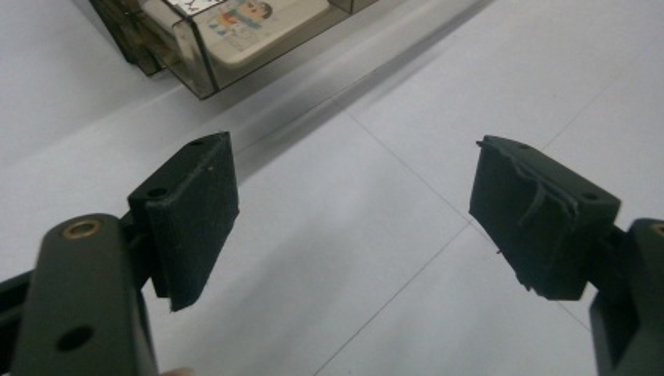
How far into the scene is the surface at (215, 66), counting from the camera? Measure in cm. Approx. 12 cm
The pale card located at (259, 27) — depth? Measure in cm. Approx. 14 cm
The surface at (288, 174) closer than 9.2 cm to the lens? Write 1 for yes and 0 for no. 0
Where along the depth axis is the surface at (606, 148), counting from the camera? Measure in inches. Approx. 7 in
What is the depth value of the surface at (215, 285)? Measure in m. Approx. 0.13 m
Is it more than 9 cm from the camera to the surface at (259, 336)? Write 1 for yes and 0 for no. 1
